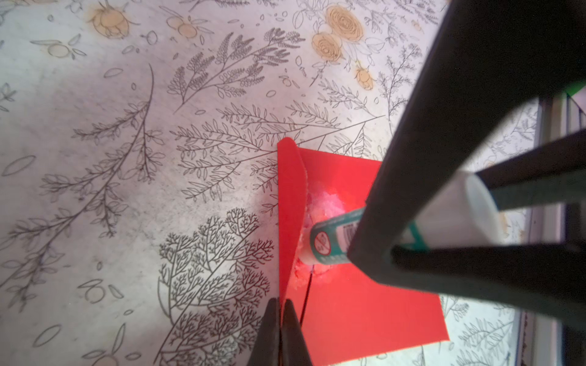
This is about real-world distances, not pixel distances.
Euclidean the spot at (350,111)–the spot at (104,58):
6 inches
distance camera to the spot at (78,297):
3 inches
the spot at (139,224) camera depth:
4 inches
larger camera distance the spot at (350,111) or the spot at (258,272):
the spot at (350,111)
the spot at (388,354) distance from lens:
4 inches
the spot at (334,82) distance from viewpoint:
6 inches
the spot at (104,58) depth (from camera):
4 inches
